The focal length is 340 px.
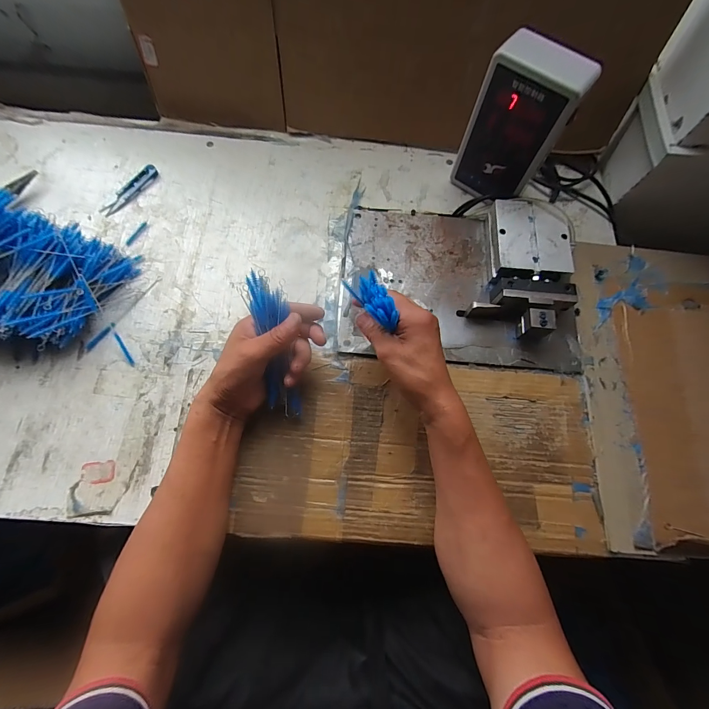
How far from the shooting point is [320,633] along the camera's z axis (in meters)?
0.440

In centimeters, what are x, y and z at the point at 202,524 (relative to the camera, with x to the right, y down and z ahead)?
(-15.0, 16.8, 33.2)

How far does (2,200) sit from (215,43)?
0.360 meters

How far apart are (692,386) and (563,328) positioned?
177 mm

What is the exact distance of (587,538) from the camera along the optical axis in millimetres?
378

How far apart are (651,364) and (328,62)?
63.1 centimetres

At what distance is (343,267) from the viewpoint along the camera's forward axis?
1.549ft

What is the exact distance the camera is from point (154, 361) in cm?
43.0

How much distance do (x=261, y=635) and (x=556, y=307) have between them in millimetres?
559

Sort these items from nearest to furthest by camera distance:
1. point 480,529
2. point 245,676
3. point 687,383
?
1. point 480,529
2. point 245,676
3. point 687,383

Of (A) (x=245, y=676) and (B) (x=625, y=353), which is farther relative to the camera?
(B) (x=625, y=353)

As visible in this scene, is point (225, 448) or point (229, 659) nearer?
point (225, 448)

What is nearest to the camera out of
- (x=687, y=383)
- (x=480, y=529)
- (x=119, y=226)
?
(x=480, y=529)

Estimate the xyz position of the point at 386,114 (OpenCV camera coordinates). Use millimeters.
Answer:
(51, -390, 548)

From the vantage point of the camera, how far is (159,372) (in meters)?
0.427

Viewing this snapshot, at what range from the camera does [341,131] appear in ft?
1.853

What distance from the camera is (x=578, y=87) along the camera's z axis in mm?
357

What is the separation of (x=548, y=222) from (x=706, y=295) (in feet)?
0.881

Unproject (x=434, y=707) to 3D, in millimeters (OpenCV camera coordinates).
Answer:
(88, 386, 369)

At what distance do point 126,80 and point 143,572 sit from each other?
0.927 m

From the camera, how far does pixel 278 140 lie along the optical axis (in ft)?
1.854

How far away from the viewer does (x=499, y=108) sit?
1.360 ft
